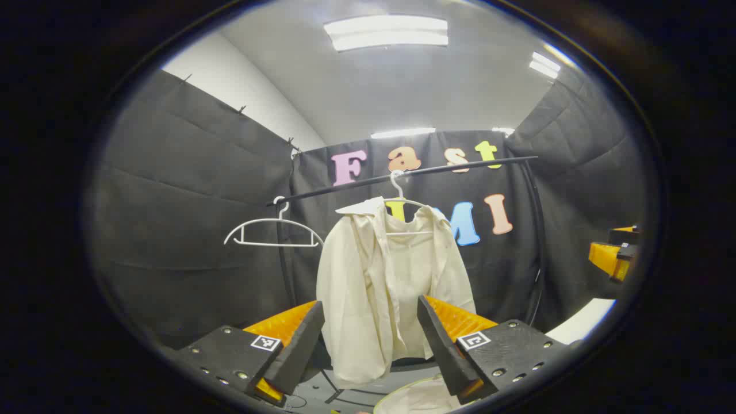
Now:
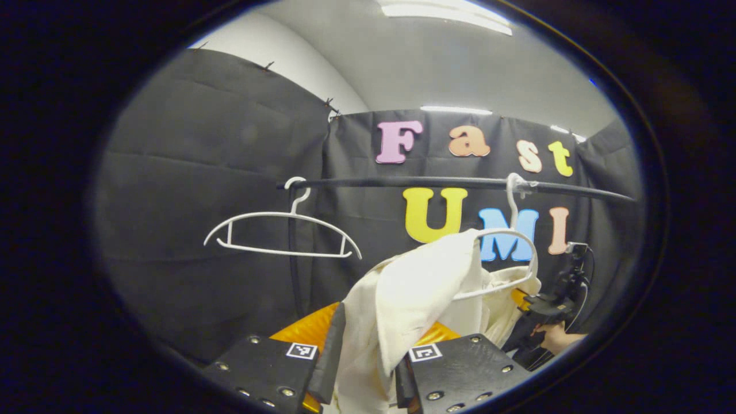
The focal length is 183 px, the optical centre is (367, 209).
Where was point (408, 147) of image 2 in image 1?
[356, 173]
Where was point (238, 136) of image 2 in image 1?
[226, 172]
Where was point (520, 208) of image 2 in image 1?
[454, 203]
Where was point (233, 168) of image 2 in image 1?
[225, 198]
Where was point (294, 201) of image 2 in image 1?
[279, 211]
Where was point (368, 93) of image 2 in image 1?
[325, 132]
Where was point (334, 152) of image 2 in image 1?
[299, 185]
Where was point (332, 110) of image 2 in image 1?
[294, 148]
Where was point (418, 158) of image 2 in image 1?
[366, 180]
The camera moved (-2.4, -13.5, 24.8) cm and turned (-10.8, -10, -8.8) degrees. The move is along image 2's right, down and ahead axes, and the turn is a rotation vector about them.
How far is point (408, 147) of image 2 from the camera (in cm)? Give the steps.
Match in image 1: (356, 173)
Lens distortion: too large to triangulate
Depth by eye ≈ 101.7 cm
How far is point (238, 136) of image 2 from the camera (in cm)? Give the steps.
Match in image 1: (226, 172)
Lens distortion: too large to triangulate
Depth by eye ≈ 64.1 cm
